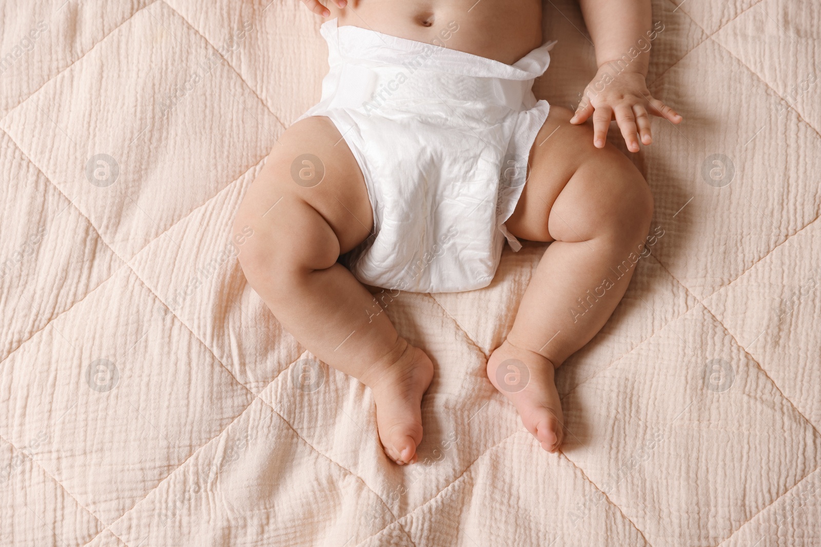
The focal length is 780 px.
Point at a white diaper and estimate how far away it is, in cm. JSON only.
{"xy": [432, 152], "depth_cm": 59.7}
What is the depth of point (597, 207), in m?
0.598
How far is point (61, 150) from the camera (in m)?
0.659
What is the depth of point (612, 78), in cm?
64.0
